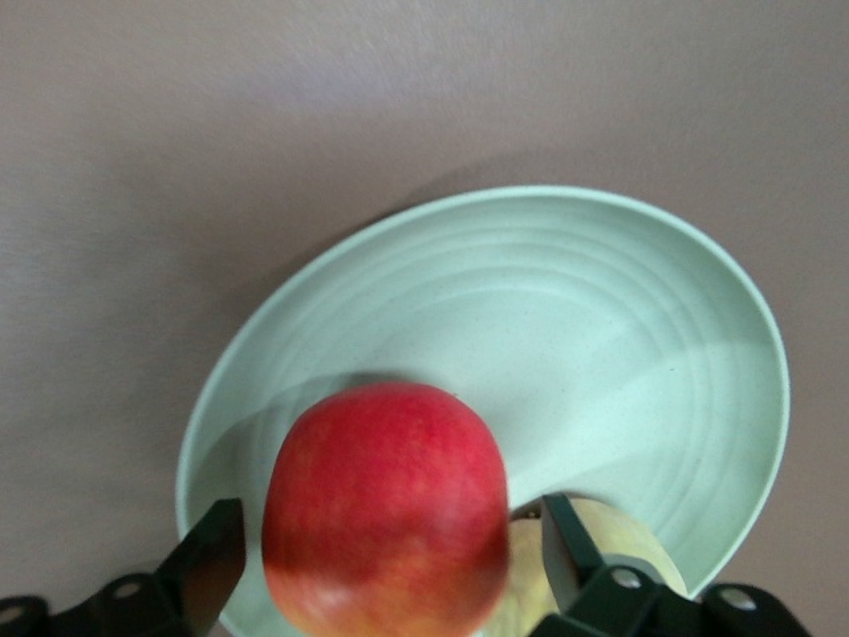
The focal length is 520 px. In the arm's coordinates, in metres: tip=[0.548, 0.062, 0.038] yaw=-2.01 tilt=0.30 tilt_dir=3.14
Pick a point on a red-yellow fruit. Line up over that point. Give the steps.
Red-yellow fruit: at (385, 510)
Spot straight below the gripper: (386, 443)
Offset right in the picture ≈ -0.004 m
Offset up in the picture ≈ 0.032 m, after correcting for the viewing angle (in raw pixels, the point is below the landing spot)
Picture right, in the arm's axes = (cos(yaw), sin(yaw)) = (cos(-2.01), sin(-2.01)) = (-0.425, -0.905)
Picture up, in the arm's axes = (-sin(yaw), cos(yaw)) = (0.905, -0.425)
Move = offset right × picture right + offset up × picture up = -0.004 × (-0.425, -0.905) + 0.032 × (0.905, -0.425) = (0.031, -0.010) m
Goal = tip + move = (0.548, 0.062) + (0.031, -0.010) = (0.579, 0.052) m
Length of the move = √(0.031² + (-0.010)²) = 0.033 m
Already lined up (within 0.02 m)? 0.033 ≥ 0.02, so no
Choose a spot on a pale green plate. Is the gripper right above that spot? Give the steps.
Pale green plate: at (638, 333)
Spot straight below the gripper: (386, 443)
Offset right in the picture ≈ 0.094 m
Offset up in the picture ≈ 0.041 m
Picture right, in the arm's axes = (cos(yaw), sin(yaw)) = (cos(-2.01), sin(-2.01)) = (-0.425, -0.905)
Picture up, in the arm's axes = (-sin(yaw), cos(yaw)) = (0.905, -0.425)
Move = offset right × picture right + offset up × picture up = 0.094 × (-0.425, -0.905) + 0.041 × (0.905, -0.425) = (-0.003, -0.102) m
Goal = tip + move = (0.548, 0.062) + (-0.003, -0.102) = (0.545, -0.040) m
Length of the move = √((-0.003)² + (-0.102)²) = 0.102 m
Lined up (within 0.02 m)? 0.102 ≥ 0.02, so no
